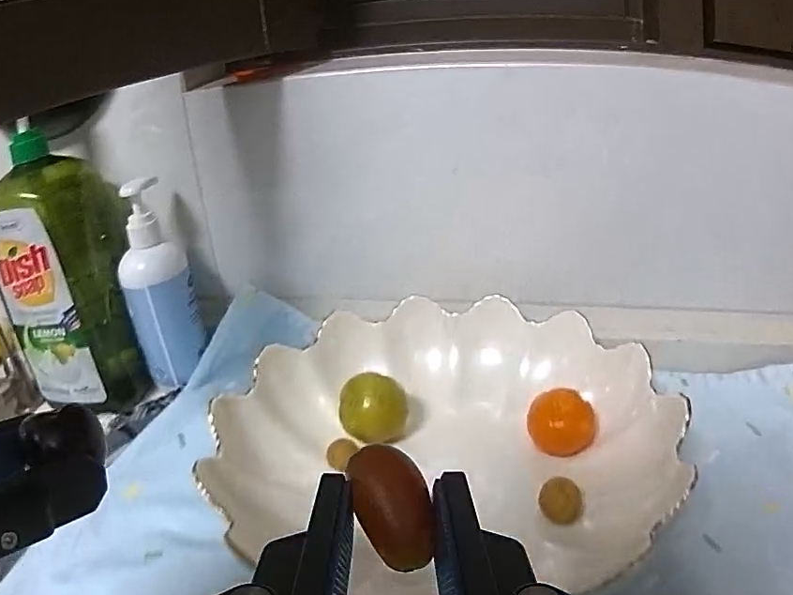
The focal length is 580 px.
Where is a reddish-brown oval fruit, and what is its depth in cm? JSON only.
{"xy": [395, 519], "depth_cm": 11.2}
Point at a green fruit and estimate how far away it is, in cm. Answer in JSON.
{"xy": [373, 404], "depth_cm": 37.2}
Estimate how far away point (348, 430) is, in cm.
38.4
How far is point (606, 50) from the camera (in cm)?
38.2
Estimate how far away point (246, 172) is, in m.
0.437
